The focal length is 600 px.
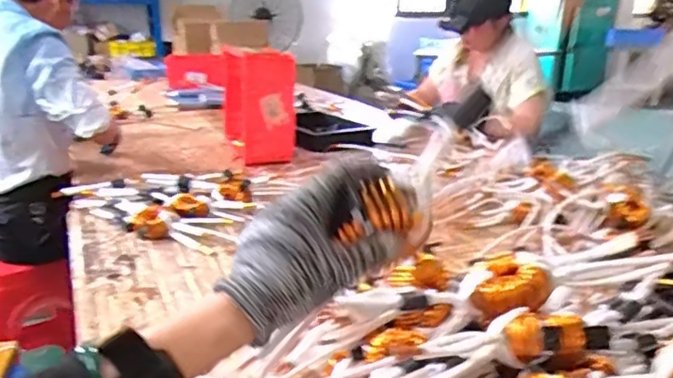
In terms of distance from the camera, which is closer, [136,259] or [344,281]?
[344,281]

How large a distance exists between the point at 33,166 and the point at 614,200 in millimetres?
1250

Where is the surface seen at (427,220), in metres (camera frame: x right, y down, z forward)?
(0.063, 0.023, 0.415)

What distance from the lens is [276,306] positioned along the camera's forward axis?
0.354 m

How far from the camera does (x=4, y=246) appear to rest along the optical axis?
1.496 metres

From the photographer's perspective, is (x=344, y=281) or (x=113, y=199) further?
(x=113, y=199)

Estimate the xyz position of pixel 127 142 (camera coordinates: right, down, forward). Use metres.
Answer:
(-0.583, -0.127, 1.676)

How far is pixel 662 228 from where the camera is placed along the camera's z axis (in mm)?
1150

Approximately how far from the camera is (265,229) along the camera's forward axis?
0.379 m

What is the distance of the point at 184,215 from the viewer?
1110 mm

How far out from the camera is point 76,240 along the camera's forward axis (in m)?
1.103

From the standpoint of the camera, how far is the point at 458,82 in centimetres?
210.2

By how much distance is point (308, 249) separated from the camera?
360mm

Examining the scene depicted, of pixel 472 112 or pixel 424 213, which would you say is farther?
pixel 472 112

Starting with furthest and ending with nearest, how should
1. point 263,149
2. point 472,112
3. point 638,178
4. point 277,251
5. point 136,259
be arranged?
1. point 472,112
2. point 263,149
3. point 638,178
4. point 136,259
5. point 277,251

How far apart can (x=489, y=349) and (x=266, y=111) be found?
3.921 ft

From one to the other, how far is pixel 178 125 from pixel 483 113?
104.0 centimetres

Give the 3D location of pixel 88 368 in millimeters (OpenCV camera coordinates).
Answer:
(-136, 98, 319)

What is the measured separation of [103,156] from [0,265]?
1.252 feet

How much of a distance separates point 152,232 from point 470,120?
1.240 meters

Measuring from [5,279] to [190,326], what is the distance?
52.61 inches

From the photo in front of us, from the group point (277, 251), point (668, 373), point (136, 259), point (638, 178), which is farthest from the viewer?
point (638, 178)

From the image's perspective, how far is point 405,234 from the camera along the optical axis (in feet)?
1.338
